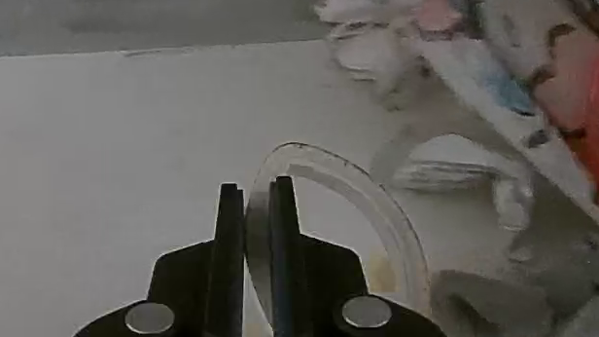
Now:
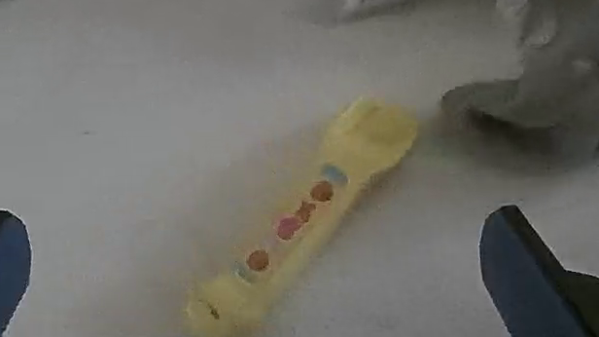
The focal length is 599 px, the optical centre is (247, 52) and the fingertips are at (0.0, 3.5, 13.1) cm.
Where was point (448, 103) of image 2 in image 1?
[440, 281]
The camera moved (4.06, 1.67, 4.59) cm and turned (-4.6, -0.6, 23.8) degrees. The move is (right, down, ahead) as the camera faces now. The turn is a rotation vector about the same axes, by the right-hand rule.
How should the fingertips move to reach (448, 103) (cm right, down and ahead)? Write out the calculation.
Match in image 1: (440, 281)
Lens distortion: too large to triangulate
Depth ≈ 15.2 cm
Right of the camera ≈ 5.3 cm
Down from the camera ≈ 1.3 cm
Offset = (right, down, depth) - fingertips = (5.3, 1.3, 15.2) - (0.0, 3.5, 13.1) = (5.3, -2.2, 2.1) cm
Between the fingers? no
